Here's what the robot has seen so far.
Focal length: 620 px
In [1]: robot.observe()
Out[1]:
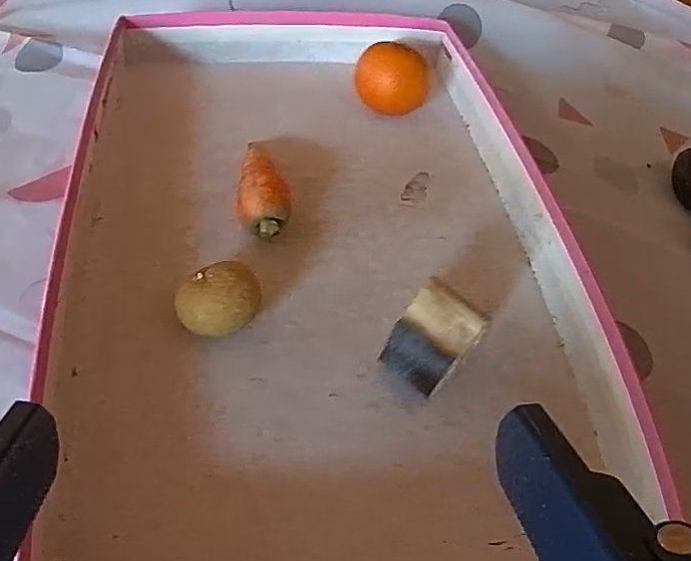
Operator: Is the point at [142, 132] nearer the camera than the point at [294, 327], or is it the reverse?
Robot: The point at [294, 327]
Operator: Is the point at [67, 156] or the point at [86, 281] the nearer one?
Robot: The point at [86, 281]
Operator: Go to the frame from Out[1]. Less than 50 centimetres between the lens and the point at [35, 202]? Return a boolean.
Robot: True
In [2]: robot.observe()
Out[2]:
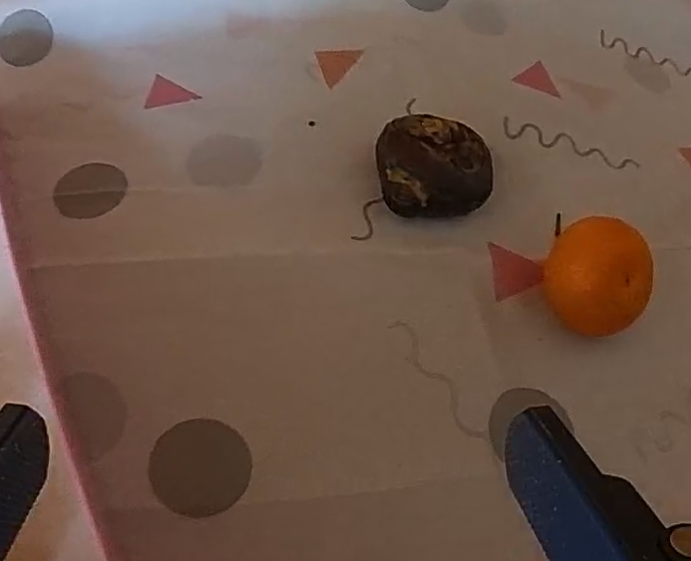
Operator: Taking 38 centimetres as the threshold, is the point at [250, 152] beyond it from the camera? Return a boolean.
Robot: False
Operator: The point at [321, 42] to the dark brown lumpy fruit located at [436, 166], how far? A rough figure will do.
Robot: ~12 centimetres
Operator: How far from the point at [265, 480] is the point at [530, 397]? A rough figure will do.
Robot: ~9 centimetres
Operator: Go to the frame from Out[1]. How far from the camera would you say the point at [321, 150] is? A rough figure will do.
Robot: ~29 centimetres
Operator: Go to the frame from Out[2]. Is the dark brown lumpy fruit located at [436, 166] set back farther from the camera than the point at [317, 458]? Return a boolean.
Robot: True
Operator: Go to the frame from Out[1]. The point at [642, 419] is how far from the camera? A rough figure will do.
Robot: ~18 centimetres
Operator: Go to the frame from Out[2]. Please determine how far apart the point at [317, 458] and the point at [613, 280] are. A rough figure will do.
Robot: ~11 centimetres
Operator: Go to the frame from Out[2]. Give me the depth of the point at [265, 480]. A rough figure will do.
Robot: ~17 centimetres
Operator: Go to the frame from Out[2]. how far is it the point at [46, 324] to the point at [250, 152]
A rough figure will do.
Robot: ~11 centimetres
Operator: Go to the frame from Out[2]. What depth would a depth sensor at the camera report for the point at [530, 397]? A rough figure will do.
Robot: ~20 centimetres
